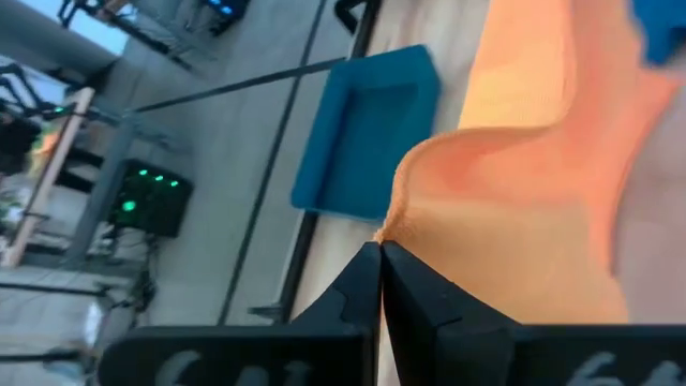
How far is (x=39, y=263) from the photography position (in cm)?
222.5

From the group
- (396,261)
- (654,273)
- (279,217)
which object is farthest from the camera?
(279,217)

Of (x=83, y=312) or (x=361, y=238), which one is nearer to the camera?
(x=361, y=238)

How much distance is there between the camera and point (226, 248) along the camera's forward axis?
2.219 meters

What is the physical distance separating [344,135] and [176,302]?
2253 millimetres

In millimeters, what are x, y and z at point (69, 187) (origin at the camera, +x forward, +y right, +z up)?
(2320, -1872, 69)

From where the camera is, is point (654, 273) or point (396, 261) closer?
point (396, 261)

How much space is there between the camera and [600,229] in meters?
0.334

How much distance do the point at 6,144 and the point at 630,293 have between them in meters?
3.306

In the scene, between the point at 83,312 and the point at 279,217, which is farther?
the point at 83,312

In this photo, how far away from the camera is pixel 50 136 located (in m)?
2.282

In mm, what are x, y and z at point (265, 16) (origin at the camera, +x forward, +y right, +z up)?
(2931, -686, 1535)

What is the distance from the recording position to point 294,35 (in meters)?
2.538

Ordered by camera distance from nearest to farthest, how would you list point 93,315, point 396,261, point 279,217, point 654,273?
point 396,261
point 654,273
point 279,217
point 93,315

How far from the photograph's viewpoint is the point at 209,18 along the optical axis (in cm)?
337.3

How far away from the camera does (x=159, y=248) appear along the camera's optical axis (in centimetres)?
274.8

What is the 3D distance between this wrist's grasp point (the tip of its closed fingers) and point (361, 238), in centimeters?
41.4

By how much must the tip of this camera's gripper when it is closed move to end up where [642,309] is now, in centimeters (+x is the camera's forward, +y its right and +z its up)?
(20.1, 25.8, -8.2)

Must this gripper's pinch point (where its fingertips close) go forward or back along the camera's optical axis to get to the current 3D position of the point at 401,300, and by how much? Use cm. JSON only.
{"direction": "back", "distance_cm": 3.2}

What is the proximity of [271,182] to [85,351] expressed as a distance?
6.698 ft

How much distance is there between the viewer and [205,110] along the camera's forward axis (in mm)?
3034

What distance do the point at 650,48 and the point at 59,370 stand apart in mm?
3636

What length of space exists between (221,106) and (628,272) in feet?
9.781

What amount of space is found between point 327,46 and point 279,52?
1.773 feet

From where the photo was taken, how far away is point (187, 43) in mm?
3218

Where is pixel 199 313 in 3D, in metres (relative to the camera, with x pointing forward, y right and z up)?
(2.176, -0.921, -0.734)

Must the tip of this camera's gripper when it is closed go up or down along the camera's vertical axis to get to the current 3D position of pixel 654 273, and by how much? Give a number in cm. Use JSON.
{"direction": "down", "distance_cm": 5.1}
